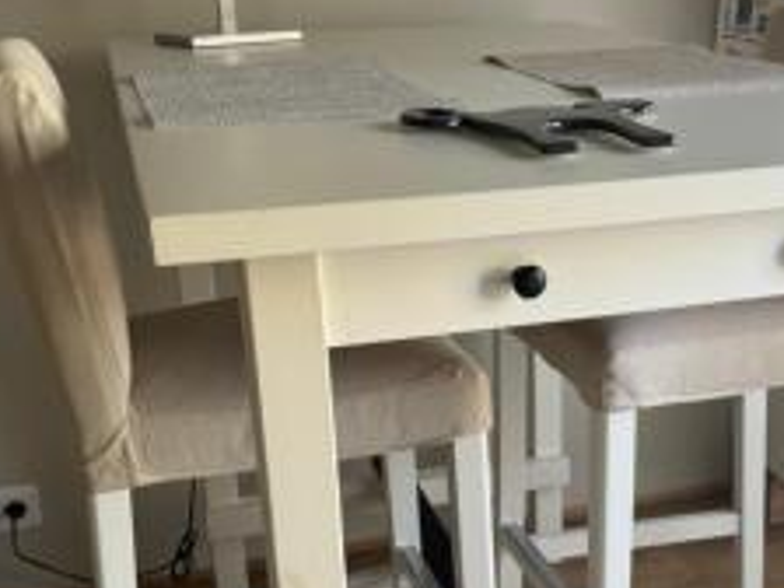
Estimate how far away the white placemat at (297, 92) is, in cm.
129.4
